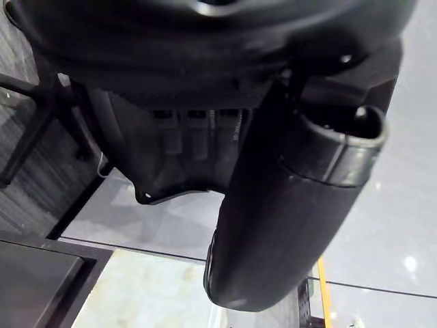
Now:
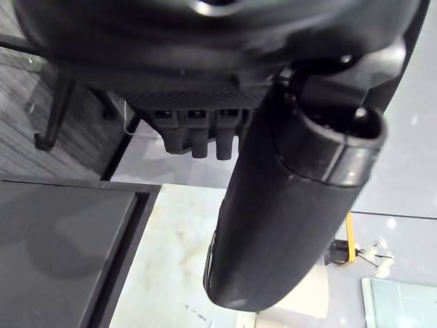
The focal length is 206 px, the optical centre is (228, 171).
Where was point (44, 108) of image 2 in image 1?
[10, 142]
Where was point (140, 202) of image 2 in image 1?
[84, 268]
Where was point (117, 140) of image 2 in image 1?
[86, 182]
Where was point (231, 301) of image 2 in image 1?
on the gripper
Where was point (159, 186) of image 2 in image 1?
[110, 251]
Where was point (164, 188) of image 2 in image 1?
[117, 255]
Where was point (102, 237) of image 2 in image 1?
[24, 316]
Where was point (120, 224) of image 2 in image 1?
[51, 300]
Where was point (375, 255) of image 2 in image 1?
out of view
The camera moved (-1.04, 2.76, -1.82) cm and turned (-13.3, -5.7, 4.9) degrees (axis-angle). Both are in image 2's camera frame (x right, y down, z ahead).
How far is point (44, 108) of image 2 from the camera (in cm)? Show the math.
In image 1: (10, 142)
Lens distortion: small
Corrected for the turn = (10, 142) rotated by (13.3, 5.7, -4.9) degrees = (37, 114)
Shift in x = 37 - 44 = -7 px, too small to triangulate
Depth ≈ 72.8 cm
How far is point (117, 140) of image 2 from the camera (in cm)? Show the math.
In image 1: (86, 182)
Lens distortion: small
Corrected for the turn = (86, 182) rotated by (13.3, 5.7, -4.9) degrees = (113, 145)
Shift in y = 145 - 140 = 5 px, too small to triangulate
Depth ≈ 110.1 cm
